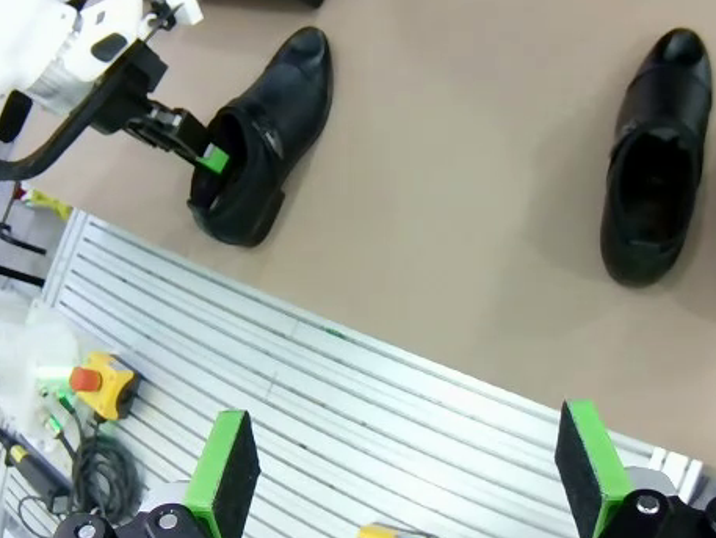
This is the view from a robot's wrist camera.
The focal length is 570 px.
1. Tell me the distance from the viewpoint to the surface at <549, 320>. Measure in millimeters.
~504 mm
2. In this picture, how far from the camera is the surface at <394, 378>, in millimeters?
~684 mm
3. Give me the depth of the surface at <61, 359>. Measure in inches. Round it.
~33 in
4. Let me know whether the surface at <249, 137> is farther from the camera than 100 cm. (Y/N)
N
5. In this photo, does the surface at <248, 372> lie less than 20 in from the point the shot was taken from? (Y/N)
N
